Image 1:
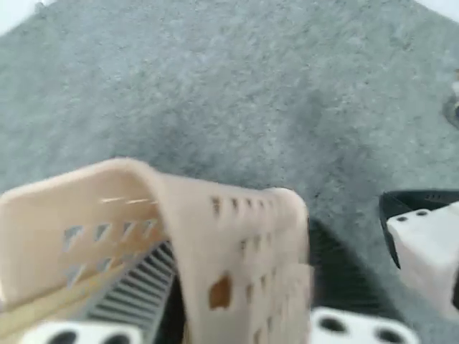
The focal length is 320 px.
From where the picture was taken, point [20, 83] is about 12.0 in away.
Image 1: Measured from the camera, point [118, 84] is 12.2 in away.
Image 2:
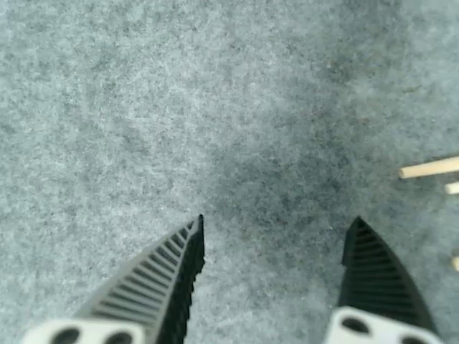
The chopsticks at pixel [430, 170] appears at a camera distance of 5.2 in.
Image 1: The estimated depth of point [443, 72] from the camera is 13.4 in.
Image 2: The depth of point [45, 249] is 5.8 in.
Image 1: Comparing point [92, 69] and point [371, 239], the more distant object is point [92, 69].
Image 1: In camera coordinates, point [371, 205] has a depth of 11.0 in.
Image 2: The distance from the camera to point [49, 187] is 5.8 in.
